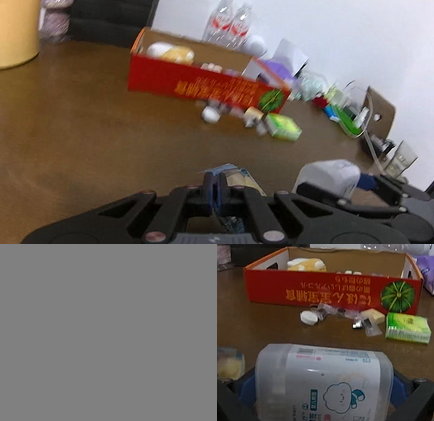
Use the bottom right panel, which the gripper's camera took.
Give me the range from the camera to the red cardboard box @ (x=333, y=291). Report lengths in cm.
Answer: 37.4 centimetres
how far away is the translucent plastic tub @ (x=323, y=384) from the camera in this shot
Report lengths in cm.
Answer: 10.3 centimetres
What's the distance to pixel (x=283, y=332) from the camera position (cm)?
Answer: 33.1 centimetres
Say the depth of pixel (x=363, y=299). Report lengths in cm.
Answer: 36.9 centimetres
